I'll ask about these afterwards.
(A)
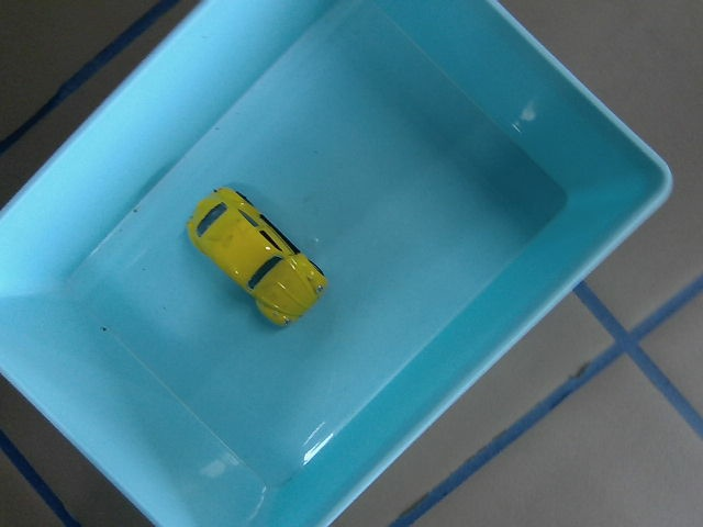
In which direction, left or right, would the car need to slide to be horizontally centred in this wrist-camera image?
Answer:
right
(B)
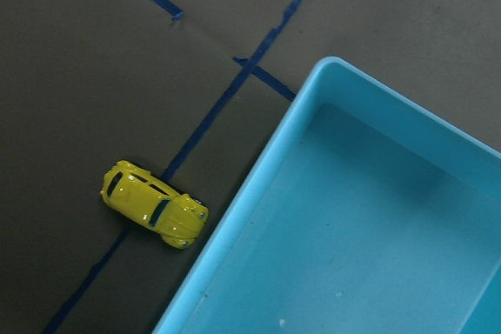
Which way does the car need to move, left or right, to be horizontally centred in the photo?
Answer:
right
